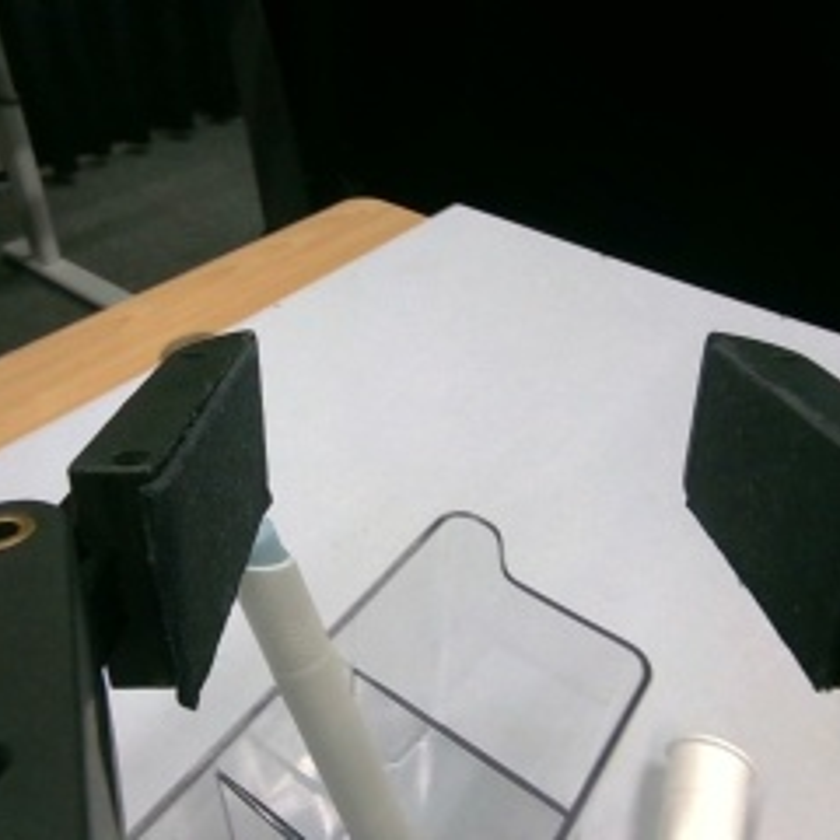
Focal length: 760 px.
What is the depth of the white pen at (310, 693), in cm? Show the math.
Physical size ≈ 1.4 cm
Opposite edges: (288, 704), (351, 674)
Size in pixels = sqrt((351 - 288)^2 + (704 - 674)^2) = 70 px
Distance = focal length * physical size / size in pixels = 760 * 1.4 / 70 = 15.2 cm
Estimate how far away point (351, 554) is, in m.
0.321
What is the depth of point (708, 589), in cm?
31.2
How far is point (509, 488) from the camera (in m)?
0.356
